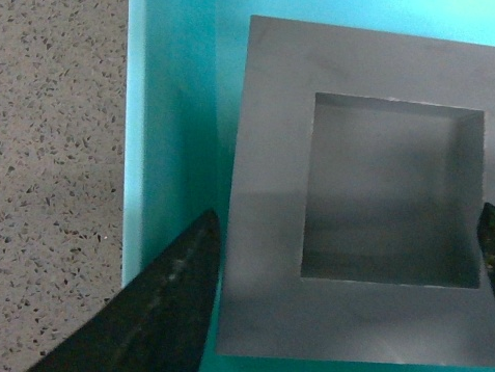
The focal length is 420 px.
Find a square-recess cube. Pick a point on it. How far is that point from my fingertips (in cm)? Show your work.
Where the fingertips would meet: at (344, 220), depth: about 10.2 cm
Square-recess cube: at (378, 139), depth: about 12.1 cm
Forward = object depth - fingertip depth = 12.1 - 10.2 = 1.9 cm
Right of the fingertips: about 1.2 cm
Down from the fingertips: about -2.0 cm
Distance = sqrt(forward^2 + right^2 + down^2) = sqrt(1.9^2 + 1.2^2 + (-2.0)^2) = 3.0 cm
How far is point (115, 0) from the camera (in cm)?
19.4
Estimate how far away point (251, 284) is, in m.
0.103
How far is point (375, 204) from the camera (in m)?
0.118
